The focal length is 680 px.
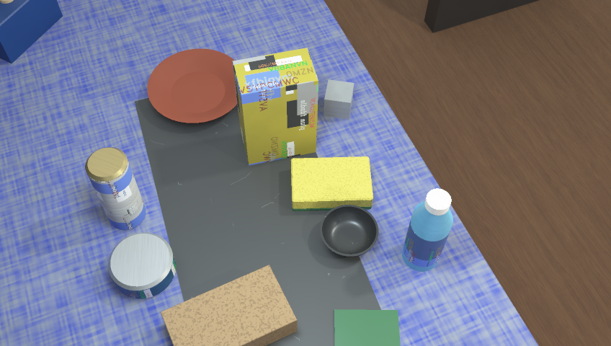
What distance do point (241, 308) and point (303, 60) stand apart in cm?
33.6

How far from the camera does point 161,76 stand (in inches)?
43.07

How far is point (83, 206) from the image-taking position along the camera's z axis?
0.976 meters

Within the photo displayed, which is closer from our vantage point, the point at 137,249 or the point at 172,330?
the point at 172,330

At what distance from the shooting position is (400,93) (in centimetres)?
199.7

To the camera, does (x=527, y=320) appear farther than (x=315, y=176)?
Yes

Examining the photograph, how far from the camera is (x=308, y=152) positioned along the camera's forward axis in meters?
1.026

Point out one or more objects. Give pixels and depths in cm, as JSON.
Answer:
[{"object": "can", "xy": [116, 187], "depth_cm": 86.3}, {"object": "block", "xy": [339, 99], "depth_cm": 103.8}, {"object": "box", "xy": [277, 105], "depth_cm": 91.6}, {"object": "bowl", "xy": [349, 231], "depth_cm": 95.2}]

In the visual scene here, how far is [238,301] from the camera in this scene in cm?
85.4

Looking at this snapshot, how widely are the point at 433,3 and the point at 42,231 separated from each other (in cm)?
147.2

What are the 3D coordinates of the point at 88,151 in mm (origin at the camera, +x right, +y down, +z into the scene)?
(-329, -32, 1029)

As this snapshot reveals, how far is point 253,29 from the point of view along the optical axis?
117.5cm

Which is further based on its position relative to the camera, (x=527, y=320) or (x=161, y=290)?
(x=527, y=320)

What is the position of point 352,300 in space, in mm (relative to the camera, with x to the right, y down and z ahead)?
(63, 170, 899)

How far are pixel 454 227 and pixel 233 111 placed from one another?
0.387 metres

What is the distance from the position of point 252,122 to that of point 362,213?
19.9 cm

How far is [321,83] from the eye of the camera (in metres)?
1.108

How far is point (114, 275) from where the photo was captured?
2.880ft
